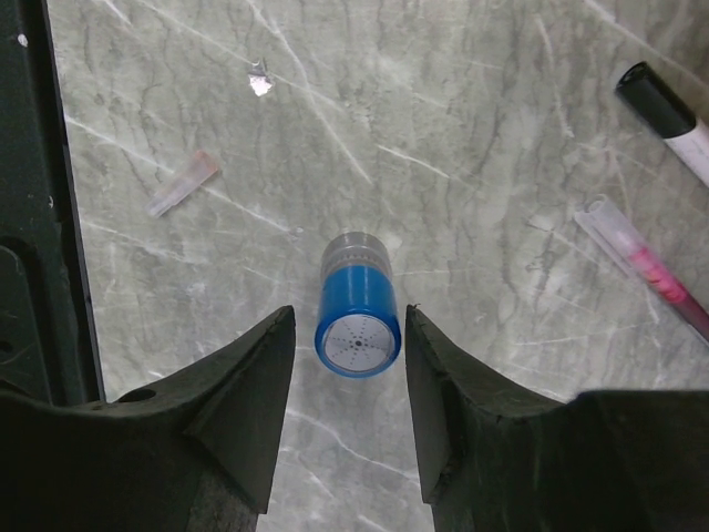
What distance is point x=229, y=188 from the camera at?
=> around 0.175 m
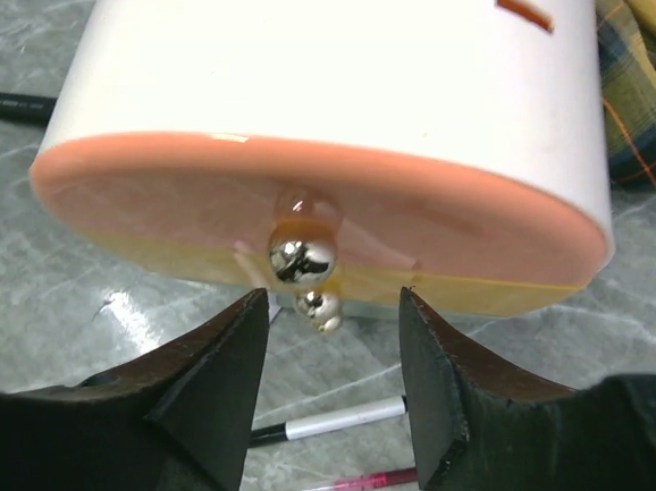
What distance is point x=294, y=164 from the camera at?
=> around 0.109 m
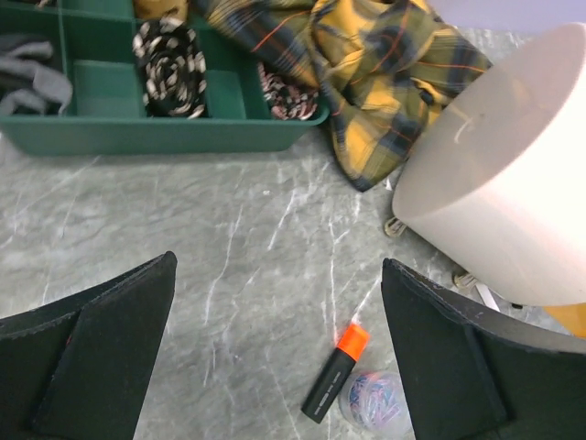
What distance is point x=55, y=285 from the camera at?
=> around 0.313 m
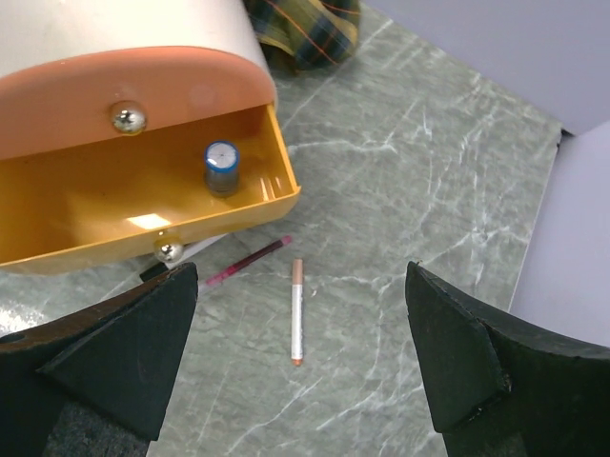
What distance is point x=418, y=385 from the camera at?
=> around 0.468 m
